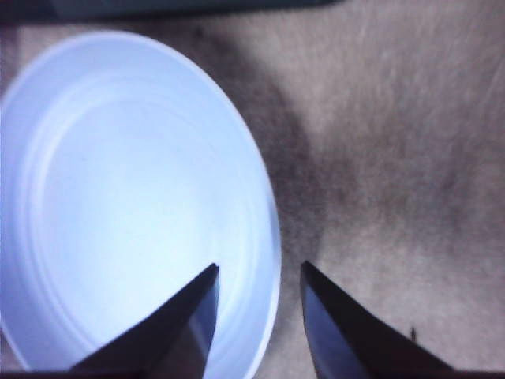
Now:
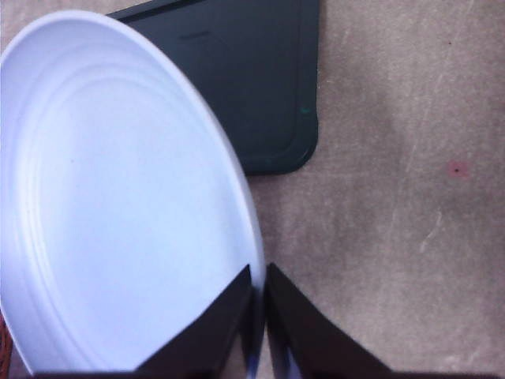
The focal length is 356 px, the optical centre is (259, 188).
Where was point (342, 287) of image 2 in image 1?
[395, 182]
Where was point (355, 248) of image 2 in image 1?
[423, 127]
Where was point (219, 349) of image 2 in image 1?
on the gripper
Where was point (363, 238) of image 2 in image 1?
[438, 112]
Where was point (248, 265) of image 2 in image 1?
on the gripper
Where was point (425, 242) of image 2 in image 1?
out of view
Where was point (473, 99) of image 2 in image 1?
out of view
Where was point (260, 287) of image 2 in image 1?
on the gripper
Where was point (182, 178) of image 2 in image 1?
out of view
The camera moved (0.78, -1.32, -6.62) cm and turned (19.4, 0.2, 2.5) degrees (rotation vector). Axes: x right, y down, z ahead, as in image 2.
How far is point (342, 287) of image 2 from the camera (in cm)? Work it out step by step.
Match in image 1: (395, 182)
Lens distortion: small
Corrected for the turn = (395, 182) rotated by (-19.4, -0.2, -2.5) degrees = (403, 300)
Parallax in x = 403 − 342 = 61 px
Pixels from centre = 403 − 259 = 144 px
Depth = (focal length × move right − pixels from centre × move ahead) / parallax = (356 × 0.78 − 144 × (-6.62)) / 61 = (277.68 − (-953.28)) / 61 = 1230.96 / 61 = 20.2 cm
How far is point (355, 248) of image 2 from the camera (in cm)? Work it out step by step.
Match in image 1: (423, 127)
Lens distortion: small
Corrected for the turn = (423, 127) rotated by (-19.4, -0.2, -2.5) degrees = (421, 242)
Parallax in x = 421 − 355 = 66 px
Pixels from centre = 421 − 259 = 162 px
Depth = (focal length × move right − pixels from centre × move ahead) / parallax = (356 × 0.78 − 162 × (-6.62)) / 66 = (277.68 − (-1072.44)) / 66 = 1350.12 / 66 = 20.5 cm
